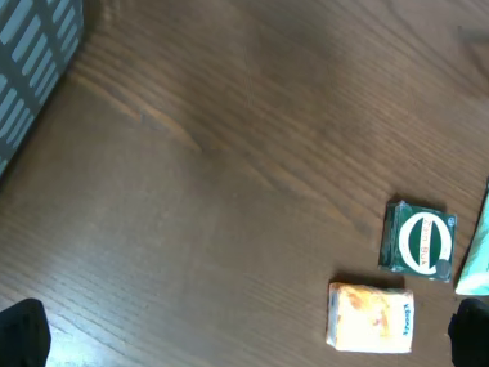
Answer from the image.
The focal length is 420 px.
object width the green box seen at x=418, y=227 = 6.5 cm
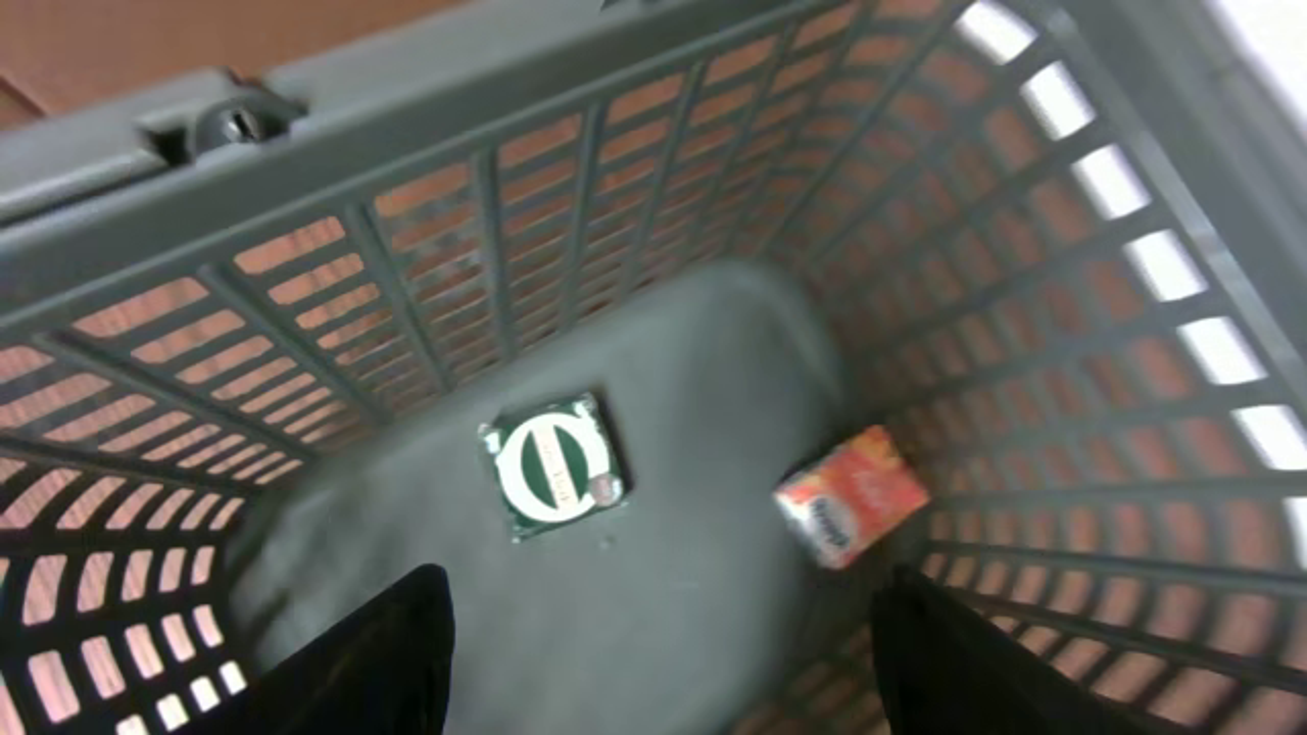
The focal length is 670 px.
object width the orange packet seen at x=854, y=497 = 5.2 cm
